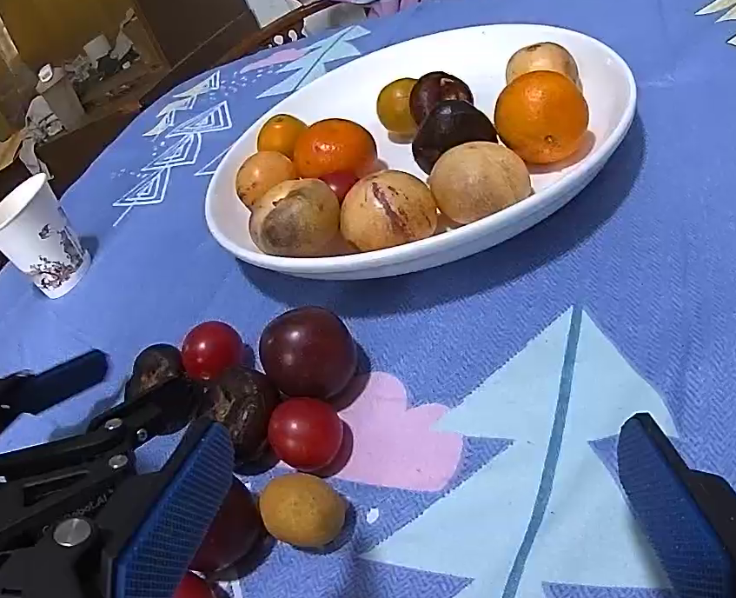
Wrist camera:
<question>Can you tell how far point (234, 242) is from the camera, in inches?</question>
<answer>Around 10.2 in</answer>
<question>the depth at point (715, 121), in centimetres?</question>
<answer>Around 24.5 cm</answer>
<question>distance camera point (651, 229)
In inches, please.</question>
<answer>Around 8.5 in</answer>
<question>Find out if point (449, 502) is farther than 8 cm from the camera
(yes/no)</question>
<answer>Yes</answer>
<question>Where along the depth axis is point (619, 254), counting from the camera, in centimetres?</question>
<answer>Around 21.3 cm</answer>
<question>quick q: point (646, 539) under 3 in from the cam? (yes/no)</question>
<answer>No</answer>
